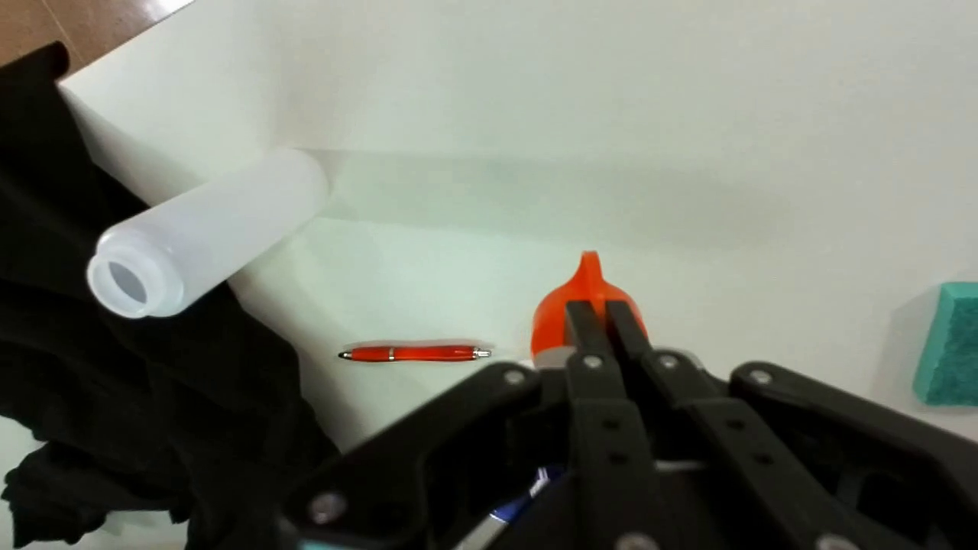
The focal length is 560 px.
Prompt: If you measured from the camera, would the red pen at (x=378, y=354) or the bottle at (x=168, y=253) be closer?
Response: The bottle

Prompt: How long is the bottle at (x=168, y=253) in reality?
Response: 6.7 inches

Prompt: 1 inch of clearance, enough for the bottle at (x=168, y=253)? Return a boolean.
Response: False

